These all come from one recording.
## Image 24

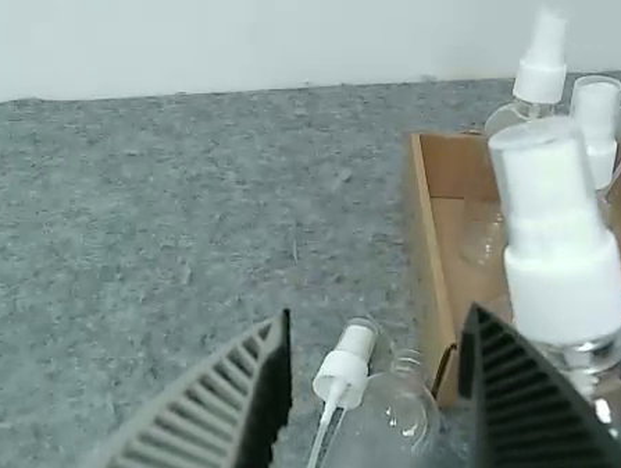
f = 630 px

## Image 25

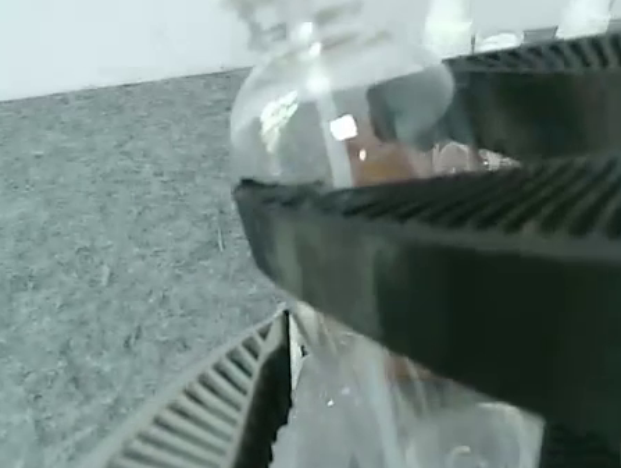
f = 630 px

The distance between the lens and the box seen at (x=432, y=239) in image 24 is thirty-one centimetres.
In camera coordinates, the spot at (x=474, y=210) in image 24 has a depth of thirty-nine centimetres.
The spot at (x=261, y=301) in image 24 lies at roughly thirty-five centimetres from the camera.
